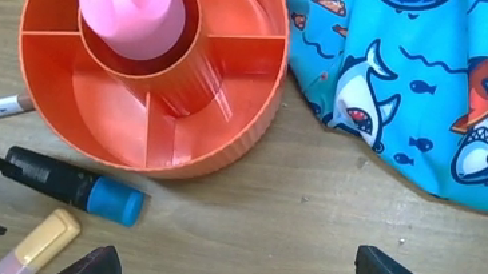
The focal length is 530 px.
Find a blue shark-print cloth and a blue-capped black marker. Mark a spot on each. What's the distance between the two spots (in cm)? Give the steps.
Blue shark-print cloth: pixel (485, 20), depth ~ 30.5 cm
Blue-capped black marker: pixel (102, 197), depth ~ 35.9 cm
Difference in the image plane ~ 26.1 cm
Depth difference = 35.9 - 30.5 = 5.4 cm
Total distance = sqrt(difference in the image plane**2 + depth difference**2) = sqrt(26.1**2 + 5.4**2) = 26.7 cm
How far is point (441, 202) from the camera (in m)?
0.35
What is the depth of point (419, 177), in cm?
33.7
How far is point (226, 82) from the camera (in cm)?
34.5
